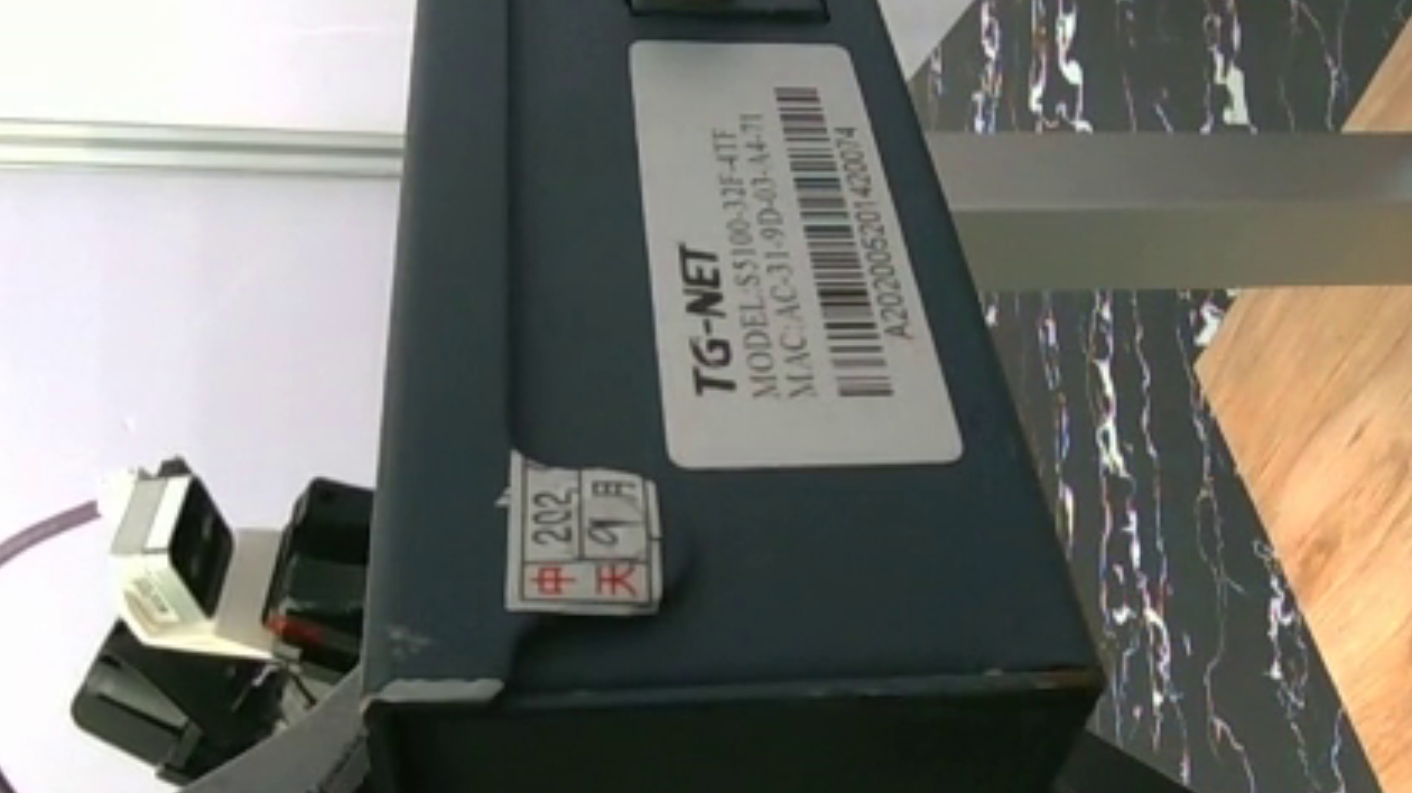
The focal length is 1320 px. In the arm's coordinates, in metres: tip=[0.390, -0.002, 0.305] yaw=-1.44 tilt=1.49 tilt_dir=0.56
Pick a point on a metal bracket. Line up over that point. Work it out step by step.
Metal bracket: pixel (1299, 196)
Spot straight below the gripper: right of the image
Error right in the image ≈ -0.109 m
Error up in the image ≈ 0.123 m
Image right, in the arm's axes = (cos(yaw), sin(yaw)) = (cos(-1.44), sin(-1.44)) = (0.130, -0.991)
Image up, in the arm's axes = (-sin(yaw), cos(yaw)) = (0.991, 0.130)
Move = error right * image right + error up * image up = -0.109 * (0.130, -0.991) + 0.123 * (0.991, 0.130) = (0.108, 0.124) m
New position = tip + move = (0.390, -0.002) + (0.108, 0.124) = (0.498, 0.122) m
Length of the move = sqrt(0.108^2 + 0.124^2) = 0.164 m
Lined up already (within 0.02 m)? 0.164 >= 0.02, so no
